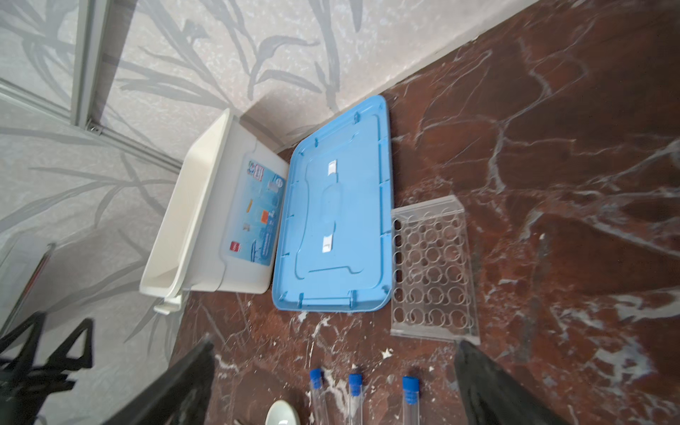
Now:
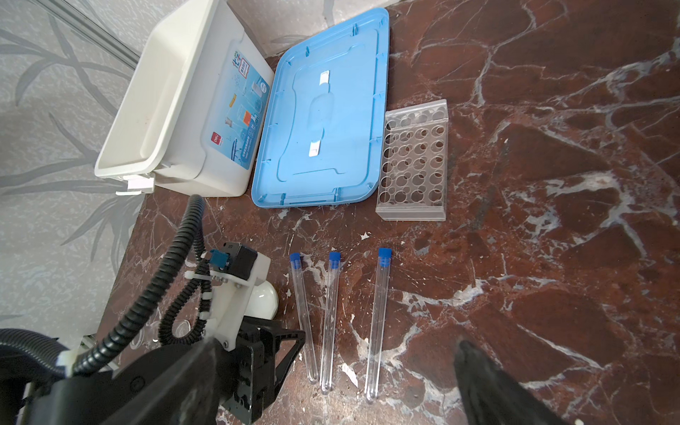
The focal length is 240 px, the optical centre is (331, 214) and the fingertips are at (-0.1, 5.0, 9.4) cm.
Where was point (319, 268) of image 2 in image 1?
[341, 390]
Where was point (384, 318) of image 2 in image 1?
out of view
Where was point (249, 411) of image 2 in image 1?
out of view
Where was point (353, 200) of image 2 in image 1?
[369, 309]
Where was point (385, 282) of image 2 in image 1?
[415, 422]
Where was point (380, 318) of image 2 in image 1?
out of view
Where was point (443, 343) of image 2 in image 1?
out of view
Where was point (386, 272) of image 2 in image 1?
[416, 409]
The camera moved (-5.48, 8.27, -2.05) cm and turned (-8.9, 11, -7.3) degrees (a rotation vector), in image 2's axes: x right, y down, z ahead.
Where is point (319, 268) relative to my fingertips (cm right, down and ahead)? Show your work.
Match in image 1: (341, 390)
Lens distortion: small, but non-square pixels can throw off triangulation
Depth: about 34.9 cm
Right of the camera: about -1.7 cm
Down from the camera: about 7.4 cm
From the fingertips = (right, down, depth) - fingertips = (-1.7, 7.4, 34.9) - (-0.1, 5.0, 9.4) = (-1.6, 2.4, 25.5) cm
Between the fingers? no
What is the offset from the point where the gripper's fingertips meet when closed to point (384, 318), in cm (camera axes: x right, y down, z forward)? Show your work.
Match in image 1: out of view, so can't triangulate
Depth: about 27.8 cm
Right of the camera: about 6.1 cm
Down from the camera: about 11.4 cm
From the fingertips = (right, down, depth) - fingertips = (6.1, 11.4, 27.8) - (-0.1, 5.0, 9.4) = (6.2, 6.4, 18.4) cm
Between the fingers? no
